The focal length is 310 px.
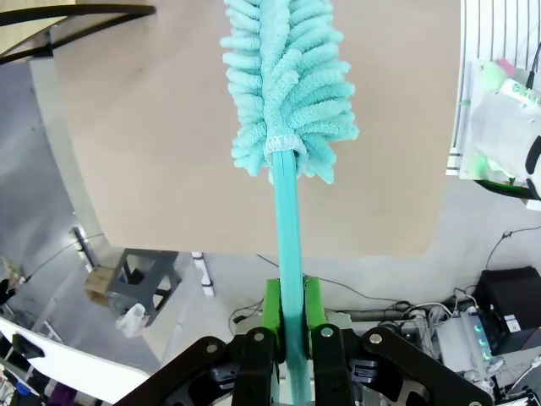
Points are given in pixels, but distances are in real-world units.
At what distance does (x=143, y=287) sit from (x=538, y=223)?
2.294 metres

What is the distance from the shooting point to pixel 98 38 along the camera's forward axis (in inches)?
13.63

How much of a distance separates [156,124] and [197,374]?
39.6 centimetres

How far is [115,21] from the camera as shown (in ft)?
1.087

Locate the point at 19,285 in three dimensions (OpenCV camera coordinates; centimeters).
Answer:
(-271.1, 82.2, 240.6)

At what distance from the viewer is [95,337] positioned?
2.657 metres

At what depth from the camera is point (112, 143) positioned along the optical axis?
438mm

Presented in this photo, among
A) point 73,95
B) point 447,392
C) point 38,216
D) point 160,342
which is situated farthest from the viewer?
point 160,342

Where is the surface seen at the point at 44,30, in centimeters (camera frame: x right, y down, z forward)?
(-22.7, -17.6, 20.4)

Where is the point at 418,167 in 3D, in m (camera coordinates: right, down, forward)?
(0.206, -0.059, 0.402)

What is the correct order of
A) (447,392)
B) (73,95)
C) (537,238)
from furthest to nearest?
(537,238), (73,95), (447,392)

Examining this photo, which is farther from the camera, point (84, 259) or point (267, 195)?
point (84, 259)

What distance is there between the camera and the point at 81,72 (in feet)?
1.232

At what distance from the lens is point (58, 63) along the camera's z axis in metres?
0.368

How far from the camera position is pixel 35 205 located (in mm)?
1782

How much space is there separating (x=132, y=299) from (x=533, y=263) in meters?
2.464

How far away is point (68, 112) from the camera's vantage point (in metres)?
0.413

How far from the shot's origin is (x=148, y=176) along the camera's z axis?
18.20 inches

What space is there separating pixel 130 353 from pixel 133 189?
2943 millimetres

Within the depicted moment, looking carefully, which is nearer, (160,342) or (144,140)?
(144,140)

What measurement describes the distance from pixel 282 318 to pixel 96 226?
2050 millimetres

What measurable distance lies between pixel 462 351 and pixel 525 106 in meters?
1.811
